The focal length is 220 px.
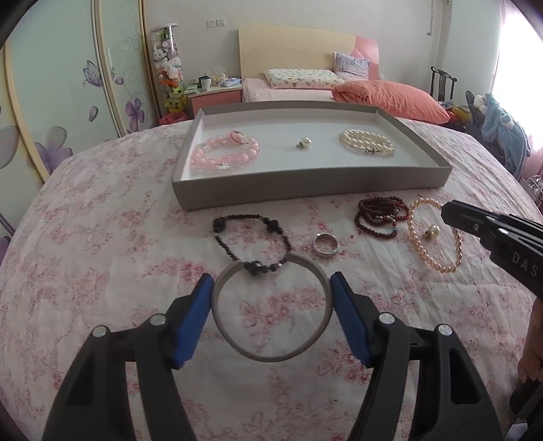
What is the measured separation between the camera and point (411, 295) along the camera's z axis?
0.436ft

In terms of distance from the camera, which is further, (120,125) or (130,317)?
(120,125)

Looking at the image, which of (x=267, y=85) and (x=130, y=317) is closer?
(x=130, y=317)

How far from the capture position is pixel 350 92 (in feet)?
3.737

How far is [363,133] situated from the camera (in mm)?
293

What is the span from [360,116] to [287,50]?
188.2 centimetres

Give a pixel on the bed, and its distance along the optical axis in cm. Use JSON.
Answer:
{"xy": [98, 275], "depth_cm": 14.2}

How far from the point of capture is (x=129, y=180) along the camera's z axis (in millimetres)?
234

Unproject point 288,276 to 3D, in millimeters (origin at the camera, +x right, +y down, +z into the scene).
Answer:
(12, 40, 149)

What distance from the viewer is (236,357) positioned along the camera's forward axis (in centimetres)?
11.1

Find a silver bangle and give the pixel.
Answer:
[272,349]

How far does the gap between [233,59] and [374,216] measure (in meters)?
2.148

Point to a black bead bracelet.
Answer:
(251,240)

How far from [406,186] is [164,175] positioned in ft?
0.928

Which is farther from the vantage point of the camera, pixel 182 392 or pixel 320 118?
pixel 320 118

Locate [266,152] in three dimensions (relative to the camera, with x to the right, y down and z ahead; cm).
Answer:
(-0.6, -8.5, 25.9)

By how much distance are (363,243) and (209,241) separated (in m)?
0.126

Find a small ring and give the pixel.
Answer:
[325, 244]

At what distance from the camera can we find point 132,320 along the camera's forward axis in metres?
0.121

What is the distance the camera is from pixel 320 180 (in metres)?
0.189

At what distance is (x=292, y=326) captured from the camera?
12.5 centimetres
